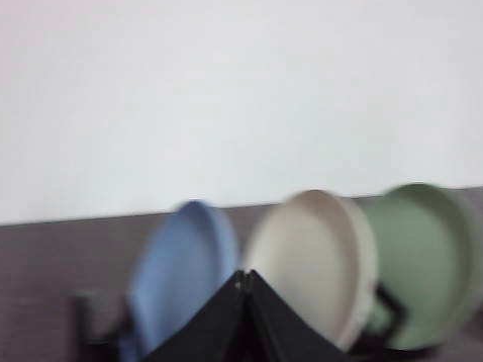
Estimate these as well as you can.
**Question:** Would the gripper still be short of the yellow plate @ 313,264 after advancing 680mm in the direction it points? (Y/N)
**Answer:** N

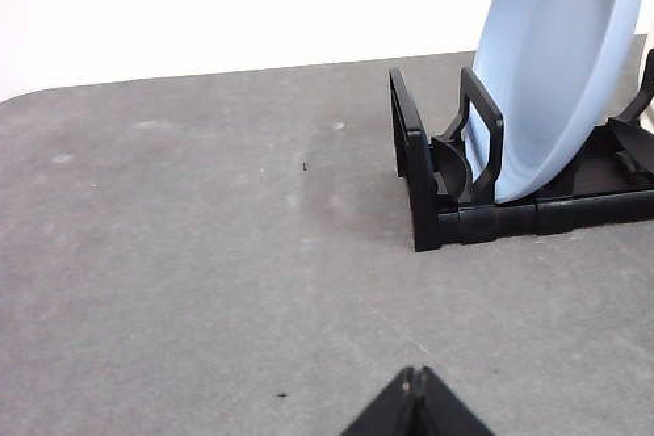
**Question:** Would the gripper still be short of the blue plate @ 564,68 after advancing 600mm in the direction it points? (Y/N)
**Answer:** N

